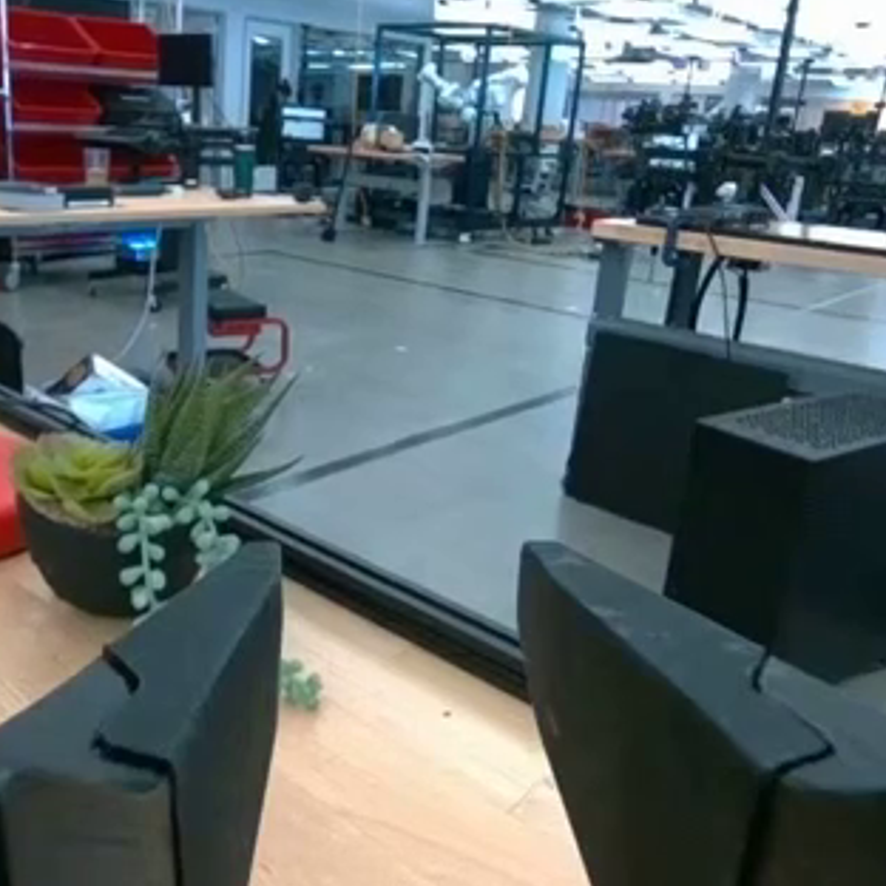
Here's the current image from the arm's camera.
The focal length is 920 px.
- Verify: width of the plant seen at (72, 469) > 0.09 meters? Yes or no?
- no
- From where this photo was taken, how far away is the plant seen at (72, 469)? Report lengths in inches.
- 17.1 inches
